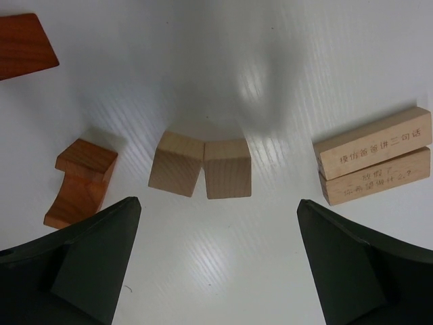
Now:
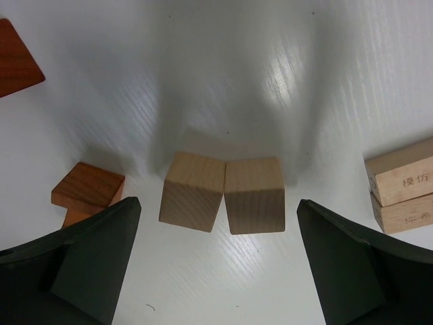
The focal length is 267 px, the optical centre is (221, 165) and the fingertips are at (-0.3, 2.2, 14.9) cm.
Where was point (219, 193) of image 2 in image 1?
[200, 161]
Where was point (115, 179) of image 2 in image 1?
[110, 154]
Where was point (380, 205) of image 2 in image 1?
[325, 179]
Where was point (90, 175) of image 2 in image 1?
[88, 149]
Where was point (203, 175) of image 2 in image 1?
[187, 147]
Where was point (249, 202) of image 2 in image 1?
[223, 168]
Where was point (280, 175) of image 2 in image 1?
[248, 149]
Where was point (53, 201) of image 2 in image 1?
[56, 165]
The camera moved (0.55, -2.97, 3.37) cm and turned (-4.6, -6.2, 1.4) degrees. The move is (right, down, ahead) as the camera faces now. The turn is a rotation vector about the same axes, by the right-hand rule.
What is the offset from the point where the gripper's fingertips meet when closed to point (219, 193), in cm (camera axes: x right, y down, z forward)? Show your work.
In image 1: (200, 161)
Lens distortion: small
Corrected for the turn = (200, 161) rotated by (4.6, 6.2, -1.4) degrees = (229, 140)
Shift in y = 140 - 193 = -53 px
Pixels from centre = 140 - 165 = -25 px
Depth = (focal length * move down - pixels from centre * move ahead) / shift = (267 * (-2.97) - (-25) * 3.37) / (-53) = (-792.99 - (-84.25)) / (-53) = -708.74 / (-53) = 13.4 cm
Right of the camera = (x - centre x) * depth / focal length = (219 - 221) * 13.4 / 267 = -0.1 cm
Down from the camera = (y - centre y) * depth / focal length = (193 - 165) * 13.4 / 267 = 1.4 cm
From the fingertips = (right, down, depth) - fingertips = (-0.1, 1.4, 13.4) - (-0.3, 2.2, 14.9) = (0.2, -0.8, -1.5) cm
Between the fingers? maybe
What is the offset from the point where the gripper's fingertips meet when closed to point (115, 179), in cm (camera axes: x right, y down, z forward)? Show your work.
In image 1: (110, 154)
Lens distortion: small
Corrected for the turn = (110, 154) rotated by (4.6, 6.2, -1.4) degrees = (142, 136)
Shift in y = 136 - 179 = -43 px
Pixels from centre = 136 - 165 = -29 px
Depth = (focal length * move down - pixels from centre * move ahead) / shift = (267 * (-2.97) - (-29) * 3.37) / (-43) = (-792.99 - (-97.73)) / (-43) = -695.26 / (-43) = 16.2 cm
Right of the camera = (x - centre x) * depth / focal length = (115 - 221) * 16.2 / 267 = -6.4 cm
Down from the camera = (y - centre y) * depth / focal length = (179 - 165) * 16.2 / 267 = 0.8 cm
From the fingertips = (right, down, depth) - fingertips = (-6.4, 0.8, 16.2) - (-0.3, 2.2, 14.9) = (-6.1, -1.4, 1.3) cm
Between the fingers? no
